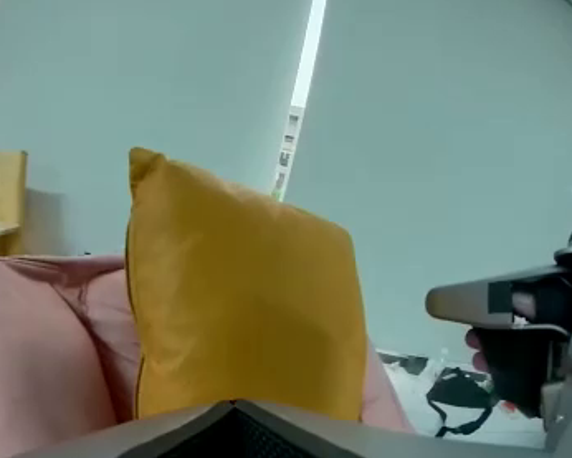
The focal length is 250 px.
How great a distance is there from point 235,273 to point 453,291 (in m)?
0.171

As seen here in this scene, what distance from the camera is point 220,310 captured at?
0.639 ft

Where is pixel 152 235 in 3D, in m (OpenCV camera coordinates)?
(-0.112, 0.002, 0.192)

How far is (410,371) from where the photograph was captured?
3.264 ft

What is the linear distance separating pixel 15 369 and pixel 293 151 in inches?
34.11

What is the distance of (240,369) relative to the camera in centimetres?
18.8

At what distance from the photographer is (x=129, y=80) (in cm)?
75.9

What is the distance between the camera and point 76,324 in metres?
0.186

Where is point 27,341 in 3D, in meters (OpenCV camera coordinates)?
(-0.215, 0.086, 0.122)

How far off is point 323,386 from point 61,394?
10.79 inches

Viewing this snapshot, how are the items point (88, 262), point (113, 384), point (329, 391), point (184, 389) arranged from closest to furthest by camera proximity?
point (184, 389) → point (113, 384) → point (88, 262) → point (329, 391)

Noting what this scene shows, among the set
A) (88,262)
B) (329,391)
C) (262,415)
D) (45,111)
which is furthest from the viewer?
(45,111)

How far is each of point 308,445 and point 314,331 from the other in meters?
0.218

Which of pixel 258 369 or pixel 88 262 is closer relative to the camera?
pixel 258 369

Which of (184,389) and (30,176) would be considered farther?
(30,176)

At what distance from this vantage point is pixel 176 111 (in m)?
0.802

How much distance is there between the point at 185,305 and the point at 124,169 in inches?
33.79

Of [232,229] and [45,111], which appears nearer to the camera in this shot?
[232,229]

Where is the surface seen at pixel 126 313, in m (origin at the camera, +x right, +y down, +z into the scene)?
(-0.174, 0.089, 0.224)

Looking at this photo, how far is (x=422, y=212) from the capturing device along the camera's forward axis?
35.67 inches

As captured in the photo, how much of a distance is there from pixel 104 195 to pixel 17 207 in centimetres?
33.9

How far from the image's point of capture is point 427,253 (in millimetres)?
930

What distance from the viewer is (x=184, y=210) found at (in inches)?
8.14
